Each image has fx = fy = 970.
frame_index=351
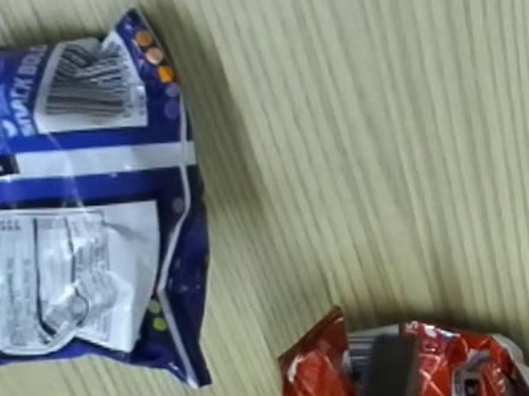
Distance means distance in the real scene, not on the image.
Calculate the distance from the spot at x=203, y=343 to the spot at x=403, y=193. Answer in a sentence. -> A straight line from the spot at x=203, y=343 to the spot at x=403, y=193 would be 11.6 cm long.
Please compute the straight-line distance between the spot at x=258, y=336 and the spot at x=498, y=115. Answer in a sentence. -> The distance from the spot at x=258, y=336 to the spot at x=498, y=115 is 14.4 cm.
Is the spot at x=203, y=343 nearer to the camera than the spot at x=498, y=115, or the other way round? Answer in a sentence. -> Depth-wise, of the spot at x=498, y=115 and the spot at x=203, y=343, the nearer is the spot at x=498, y=115.
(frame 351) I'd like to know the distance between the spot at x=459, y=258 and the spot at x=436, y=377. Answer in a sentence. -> The distance from the spot at x=459, y=258 to the spot at x=436, y=377 is 4.8 cm.
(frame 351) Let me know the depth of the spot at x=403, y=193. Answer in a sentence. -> Relative to the camera, the spot at x=403, y=193 sits at a depth of 36.3 cm.
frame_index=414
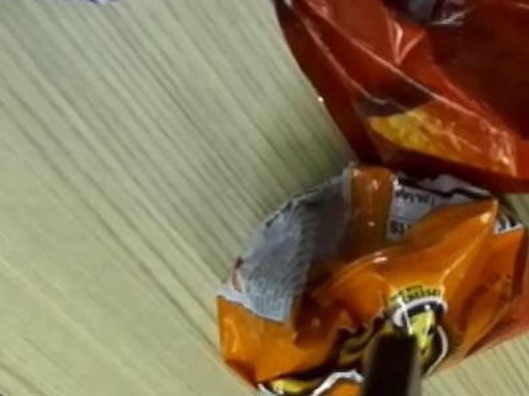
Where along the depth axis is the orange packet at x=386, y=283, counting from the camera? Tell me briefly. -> The depth of the orange packet at x=386, y=283 is 24.1 cm.
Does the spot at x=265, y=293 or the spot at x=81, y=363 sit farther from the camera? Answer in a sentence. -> In this photo, of the spot at x=265, y=293 and the spot at x=81, y=363, the more distant one is the spot at x=81, y=363.
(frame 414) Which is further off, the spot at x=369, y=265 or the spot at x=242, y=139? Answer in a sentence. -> In terms of distance to the camera, between the spot at x=369, y=265 and the spot at x=242, y=139 the larger belongs to the spot at x=242, y=139.
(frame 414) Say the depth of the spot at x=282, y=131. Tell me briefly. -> The camera depth at the spot at x=282, y=131 is 30.2 cm.
